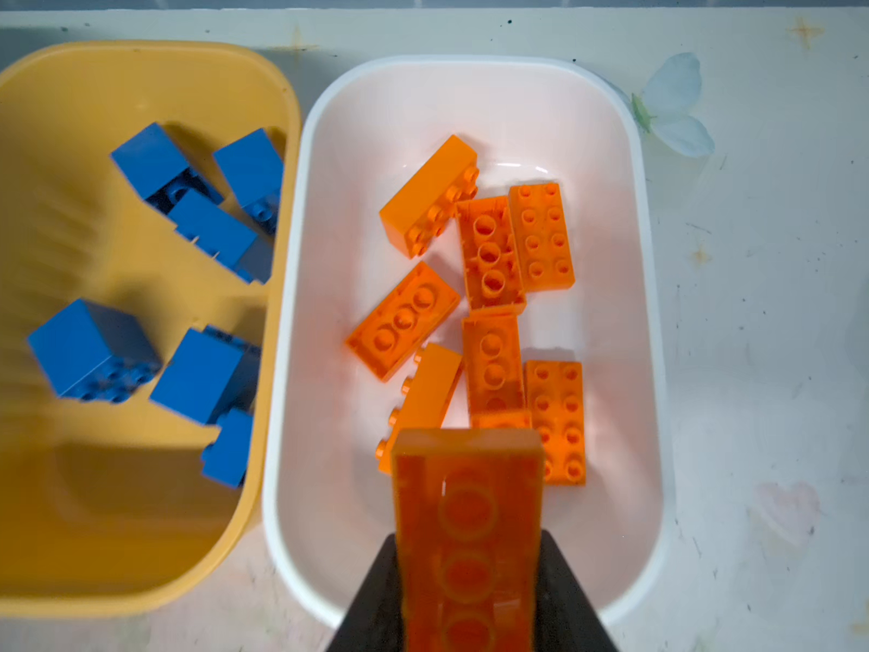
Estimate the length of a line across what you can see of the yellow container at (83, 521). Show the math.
True span ≈ 24.8 cm
Edge pixels: (110, 614), (118, 41)
Span in the image = √((118 − 110)² + (614 − 41)²) = 573 px
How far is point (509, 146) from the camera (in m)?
0.234
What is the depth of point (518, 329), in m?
0.226
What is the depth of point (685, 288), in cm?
23.6
